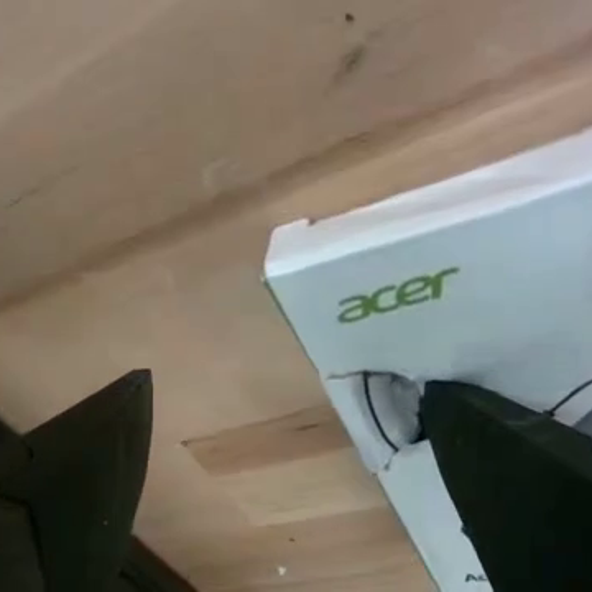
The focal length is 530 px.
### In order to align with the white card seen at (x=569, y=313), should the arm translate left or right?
Should be right.

